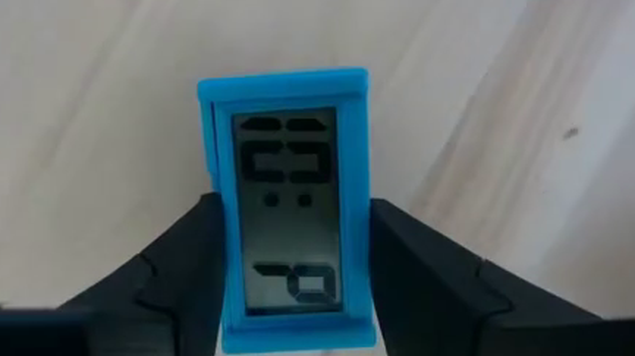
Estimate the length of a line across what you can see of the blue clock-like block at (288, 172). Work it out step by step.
True span: about 6.1 cm
Opposite edges: (282, 73), (300, 348)
Apparent span = sqrt((300 - 282)^2 + (348 - 73)^2) = 276 px
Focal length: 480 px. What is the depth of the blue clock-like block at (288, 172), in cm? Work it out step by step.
Distance from the camera = focal length * true span / apparent span = 480 * 6.1 / 276 = 10.6 cm
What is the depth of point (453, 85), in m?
0.134
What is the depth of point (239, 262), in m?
0.106
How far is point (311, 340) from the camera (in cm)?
10.5
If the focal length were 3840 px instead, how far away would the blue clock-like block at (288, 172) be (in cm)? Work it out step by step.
Distance from the camera = focal length * true span / apparent span = 3840 * 6.1 / 276 = 84.9 cm
